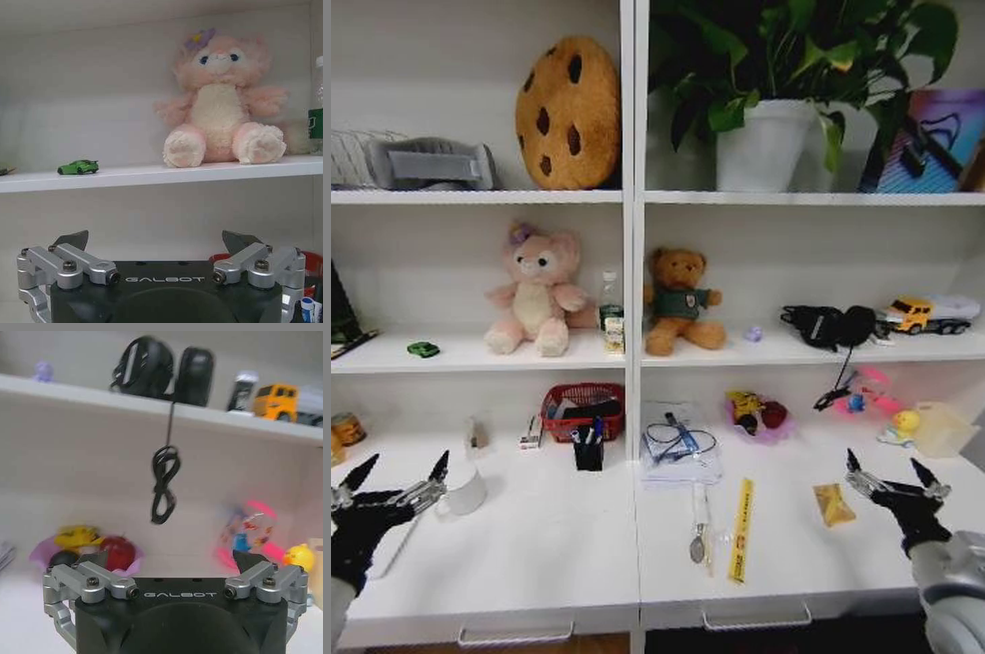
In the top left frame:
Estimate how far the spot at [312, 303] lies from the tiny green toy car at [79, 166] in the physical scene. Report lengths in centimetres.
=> 42.0
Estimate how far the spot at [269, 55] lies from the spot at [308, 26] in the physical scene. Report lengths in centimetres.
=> 14.6
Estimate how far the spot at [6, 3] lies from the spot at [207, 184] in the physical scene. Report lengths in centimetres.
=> 55.5
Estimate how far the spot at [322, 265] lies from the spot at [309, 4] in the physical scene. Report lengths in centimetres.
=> 56.9
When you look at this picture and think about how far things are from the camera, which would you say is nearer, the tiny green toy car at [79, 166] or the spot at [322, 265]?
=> tiny green toy car at [79, 166]
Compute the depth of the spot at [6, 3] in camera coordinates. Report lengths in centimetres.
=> 51.8
